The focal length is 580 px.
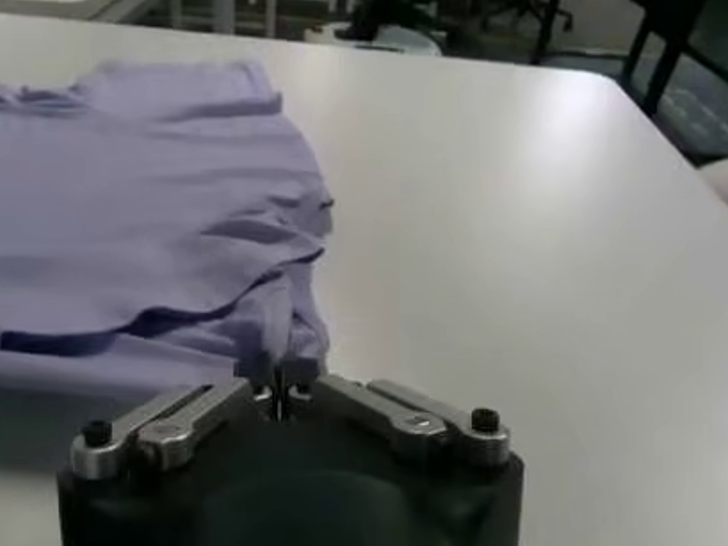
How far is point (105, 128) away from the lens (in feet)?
1.29

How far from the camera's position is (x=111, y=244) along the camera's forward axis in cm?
29.1

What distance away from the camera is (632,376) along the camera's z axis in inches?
11.33

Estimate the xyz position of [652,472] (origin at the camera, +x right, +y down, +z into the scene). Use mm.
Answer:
(112, 78, 244)

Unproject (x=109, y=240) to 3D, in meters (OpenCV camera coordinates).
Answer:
(-0.135, -0.017, 0.294)

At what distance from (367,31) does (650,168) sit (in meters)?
2.01

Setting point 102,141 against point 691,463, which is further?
point 102,141

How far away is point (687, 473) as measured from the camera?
9.65 inches

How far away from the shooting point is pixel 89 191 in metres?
0.33

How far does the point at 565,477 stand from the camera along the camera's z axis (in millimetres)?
237

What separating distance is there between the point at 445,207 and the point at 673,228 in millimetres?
146

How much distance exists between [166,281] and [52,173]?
0.461ft

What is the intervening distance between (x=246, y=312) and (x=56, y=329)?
0.08 meters

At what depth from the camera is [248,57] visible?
0.57 m

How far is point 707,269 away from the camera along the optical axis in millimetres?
368

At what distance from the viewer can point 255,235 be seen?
0.32 meters

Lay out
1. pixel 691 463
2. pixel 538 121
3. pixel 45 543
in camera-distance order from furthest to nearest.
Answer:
pixel 538 121, pixel 691 463, pixel 45 543

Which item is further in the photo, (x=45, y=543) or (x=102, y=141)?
(x=102, y=141)

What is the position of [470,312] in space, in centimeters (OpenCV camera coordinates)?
(5.4, 2.0, 31.4)

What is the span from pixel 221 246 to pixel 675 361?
0.754 ft

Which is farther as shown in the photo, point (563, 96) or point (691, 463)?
point (563, 96)

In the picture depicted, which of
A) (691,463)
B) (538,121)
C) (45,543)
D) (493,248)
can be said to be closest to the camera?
(45,543)

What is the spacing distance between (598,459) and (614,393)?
42mm
